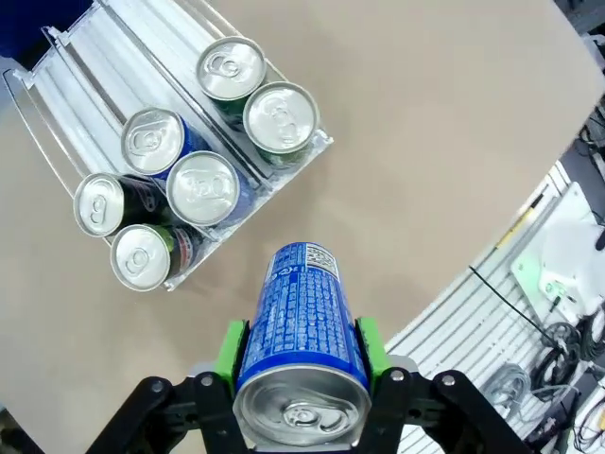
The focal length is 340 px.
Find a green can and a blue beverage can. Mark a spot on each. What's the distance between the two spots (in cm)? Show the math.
Green can: at (280, 113), depth ≈ 22.8 cm
Blue beverage can: at (303, 396), depth ≈ 10.3 cm
Gap in the image plane ≈ 13.7 cm
Depth gap = 22.8 - 10.3 = 12.5 cm
Distance = √(gap in the image plane² + depth gap²) = √(13.7² + 12.5²) = 18.5 cm
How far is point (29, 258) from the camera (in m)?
0.356
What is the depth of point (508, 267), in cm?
53.7
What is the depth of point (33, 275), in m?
0.358
